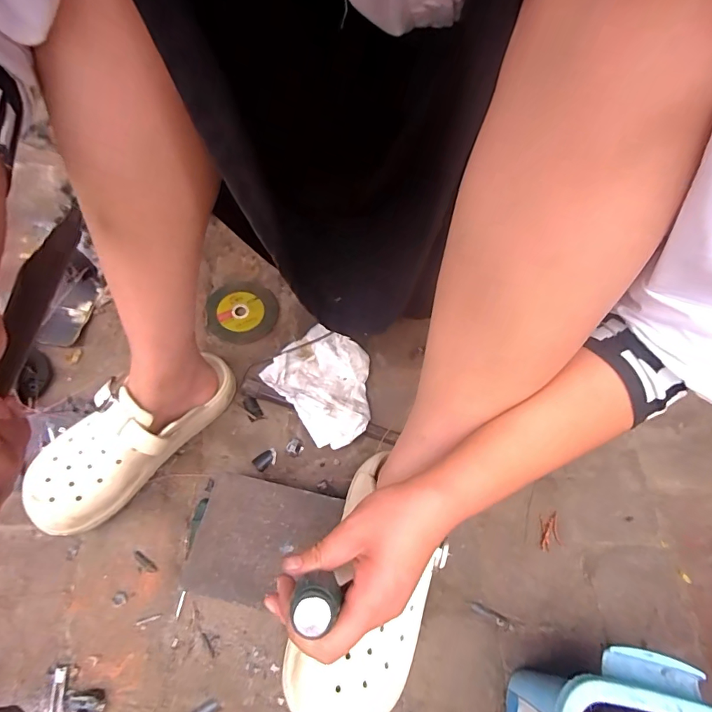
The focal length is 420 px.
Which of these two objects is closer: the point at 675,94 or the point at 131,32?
the point at 675,94

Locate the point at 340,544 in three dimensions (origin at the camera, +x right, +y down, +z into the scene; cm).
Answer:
(-1.0, 12.5, 28.1)

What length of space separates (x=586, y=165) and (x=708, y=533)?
587 mm

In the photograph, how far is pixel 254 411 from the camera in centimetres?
55.8

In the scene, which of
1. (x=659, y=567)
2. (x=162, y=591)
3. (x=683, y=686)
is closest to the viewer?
(x=683, y=686)

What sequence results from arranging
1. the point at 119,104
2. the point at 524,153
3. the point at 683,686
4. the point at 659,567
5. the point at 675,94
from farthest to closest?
the point at 659,567, the point at 683,686, the point at 119,104, the point at 524,153, the point at 675,94

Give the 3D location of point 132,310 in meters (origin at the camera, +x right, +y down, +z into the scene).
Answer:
(-0.210, -0.042, 0.397)

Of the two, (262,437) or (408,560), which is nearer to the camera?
(408,560)

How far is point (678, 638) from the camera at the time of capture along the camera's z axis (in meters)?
0.47

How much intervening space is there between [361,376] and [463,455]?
11.58 inches

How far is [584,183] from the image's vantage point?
18.7 cm

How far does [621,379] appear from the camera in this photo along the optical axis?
266mm

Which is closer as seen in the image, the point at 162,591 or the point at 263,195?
the point at 263,195

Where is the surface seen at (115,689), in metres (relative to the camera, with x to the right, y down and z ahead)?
(-0.235, 0.327, 0.415)

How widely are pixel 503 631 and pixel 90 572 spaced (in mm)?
455

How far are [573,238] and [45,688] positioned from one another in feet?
1.95

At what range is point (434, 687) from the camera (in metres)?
0.44

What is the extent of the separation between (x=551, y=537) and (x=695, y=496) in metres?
0.22

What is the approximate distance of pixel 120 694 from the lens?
0.41 meters

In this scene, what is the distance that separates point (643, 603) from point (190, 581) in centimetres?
50.3

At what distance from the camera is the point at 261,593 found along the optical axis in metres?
0.42

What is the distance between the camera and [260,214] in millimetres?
317

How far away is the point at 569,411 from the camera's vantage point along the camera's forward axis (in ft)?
0.90
